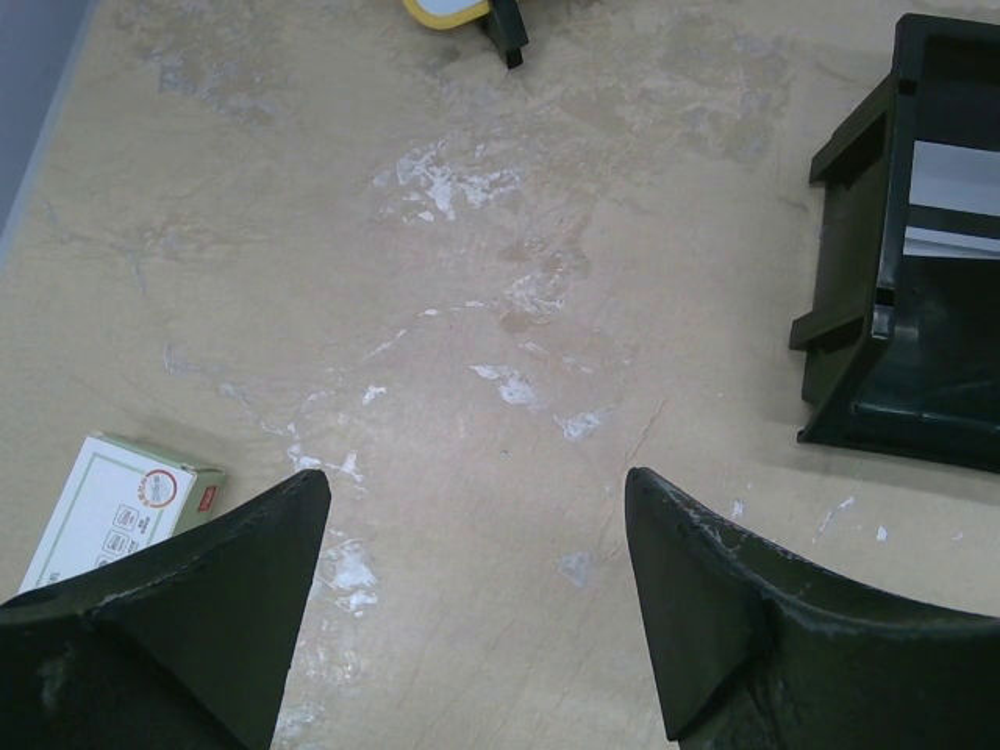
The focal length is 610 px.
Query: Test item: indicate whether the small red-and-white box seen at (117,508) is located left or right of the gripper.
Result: left
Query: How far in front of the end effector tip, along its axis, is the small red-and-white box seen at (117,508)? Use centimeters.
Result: 6.1 centimeters
